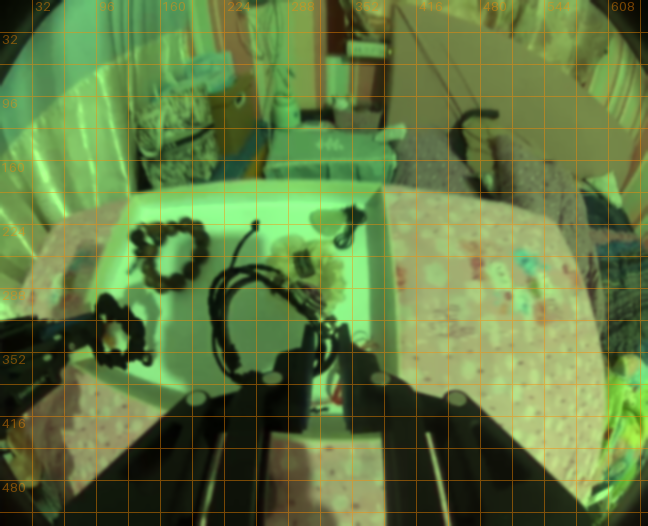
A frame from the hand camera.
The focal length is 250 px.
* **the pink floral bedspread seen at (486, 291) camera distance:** 21.5 cm
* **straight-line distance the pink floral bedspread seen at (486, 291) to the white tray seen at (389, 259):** 11.4 cm
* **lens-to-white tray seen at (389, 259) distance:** 21.2 cm
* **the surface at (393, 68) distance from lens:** 64.6 cm
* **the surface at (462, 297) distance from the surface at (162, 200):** 37.4 cm
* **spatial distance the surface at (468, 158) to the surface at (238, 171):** 81.5 cm
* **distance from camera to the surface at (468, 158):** 72.2 cm
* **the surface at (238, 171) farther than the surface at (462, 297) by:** 56.6 cm
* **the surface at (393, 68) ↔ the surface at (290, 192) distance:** 77.0 cm
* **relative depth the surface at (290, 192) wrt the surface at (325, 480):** 12.2 cm
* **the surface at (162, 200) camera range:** 27.4 cm
